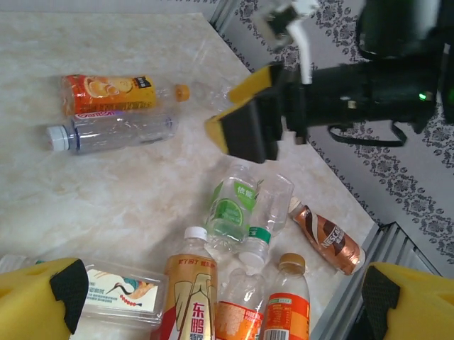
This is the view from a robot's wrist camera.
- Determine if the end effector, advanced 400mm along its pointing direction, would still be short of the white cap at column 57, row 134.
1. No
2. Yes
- 1
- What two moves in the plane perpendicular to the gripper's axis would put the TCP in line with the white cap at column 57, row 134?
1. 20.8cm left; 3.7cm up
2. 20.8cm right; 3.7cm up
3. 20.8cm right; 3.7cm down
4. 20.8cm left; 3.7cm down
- 4
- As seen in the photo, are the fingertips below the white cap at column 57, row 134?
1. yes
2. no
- 1
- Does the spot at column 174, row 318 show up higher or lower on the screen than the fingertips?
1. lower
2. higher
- 1
